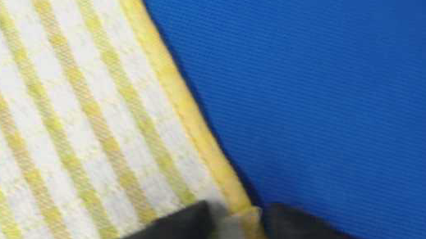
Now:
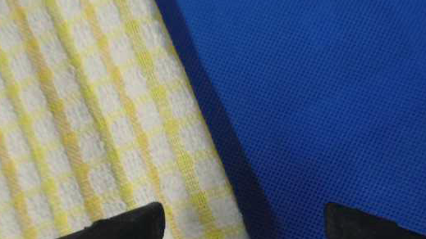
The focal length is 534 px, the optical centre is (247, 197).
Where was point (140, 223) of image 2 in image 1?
on the gripper
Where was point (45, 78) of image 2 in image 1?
out of view
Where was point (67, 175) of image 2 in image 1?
out of view
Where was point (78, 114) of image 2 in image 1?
out of view
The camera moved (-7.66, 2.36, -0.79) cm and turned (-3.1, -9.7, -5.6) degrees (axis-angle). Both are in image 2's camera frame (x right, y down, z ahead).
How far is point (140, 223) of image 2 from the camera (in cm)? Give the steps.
Match in image 1: it moves with the camera, so can't triangulate
Depth by eye: about 13.5 cm
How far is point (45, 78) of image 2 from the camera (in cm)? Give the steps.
Match in image 1: out of view, so can't triangulate
Depth by eye: about 19.2 cm
